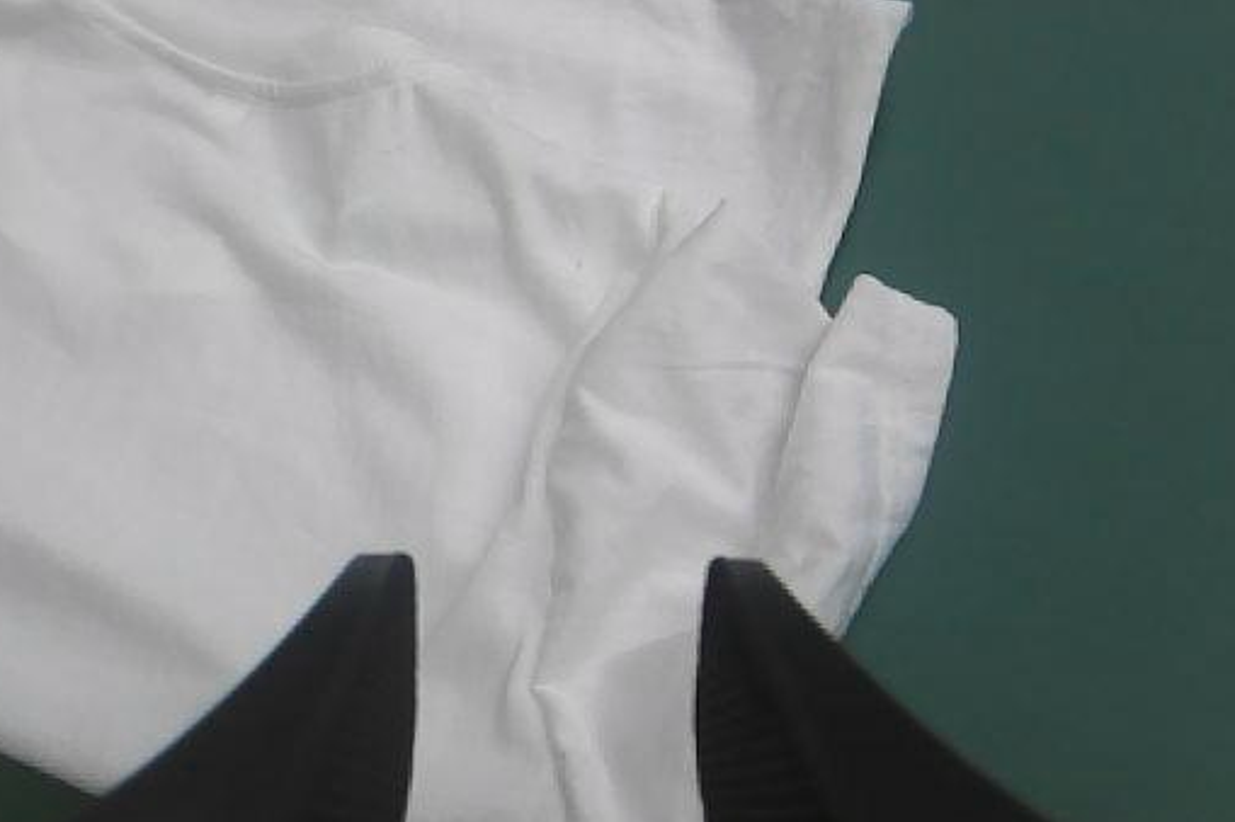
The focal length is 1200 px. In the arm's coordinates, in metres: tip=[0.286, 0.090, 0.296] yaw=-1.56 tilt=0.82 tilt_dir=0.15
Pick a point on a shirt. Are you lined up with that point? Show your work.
Shirt: pixel (559, 629)
Spot straight below the gripper: (652, 804)
Gap right in the image: about -0.025 m
Gap up in the image: about 0.045 m
Image right, in the arm's axes = (cos(yaw), sin(yaw)) = (cos(-1.56), sin(-1.56)) = (0.011, -1.000)
Image up, in the arm's axes = (-sin(yaw), cos(yaw)) = (1.000, 0.011)
Move = gap right * image right + gap up * image up = -0.025 * (0.011, -1.000) + 0.045 * (1.000, 0.011) = (0.045, 0.025) m
New position = tip + move = (0.286, 0.090) + (0.045, 0.025) = (0.331, 0.115) m
Distance to move = sqrt(0.045^2 + 0.025^2) = 0.051 m
Lined up (within 0.02 m)? 0.051 >= 0.02, so no
